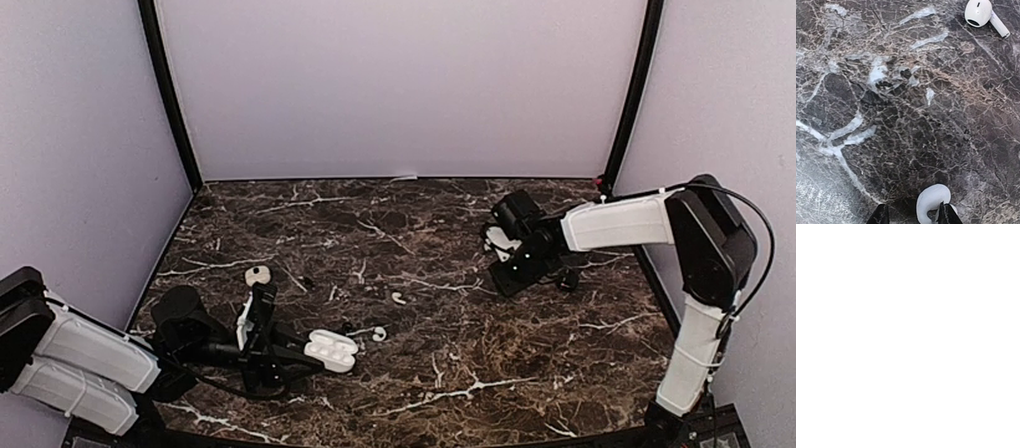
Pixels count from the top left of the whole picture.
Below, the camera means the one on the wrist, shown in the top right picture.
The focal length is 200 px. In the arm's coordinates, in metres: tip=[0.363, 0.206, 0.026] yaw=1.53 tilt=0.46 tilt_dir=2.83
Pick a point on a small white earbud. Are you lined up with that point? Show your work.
Small white earbud: pixel (930, 203)
Going straight down, the gripper lands at: (910, 201)
Error right in the image ~ 0.010 m
Error up in the image ~ 0.000 m
Image right, in the arm's axes = (cos(yaw), sin(yaw)) = (cos(1.53), sin(1.53)) = (0.041, 0.999)
Image up, in the arm's axes = (-sin(yaw), cos(yaw)) = (-0.999, 0.041)
Move = error right * image right + error up * image up = 0.010 * (0.041, 0.999) + 0.000 * (-0.999, 0.041) = (0.000, 0.010) m
Goal = tip + move = (0.363, 0.206) + (0.000, 0.010) = (0.363, 0.216) m
Distance to move = sqrt(0.000**2 + 0.010**2) = 0.010 m
Lined up (within 0.02 m)? 0.010 < 0.02, so yes
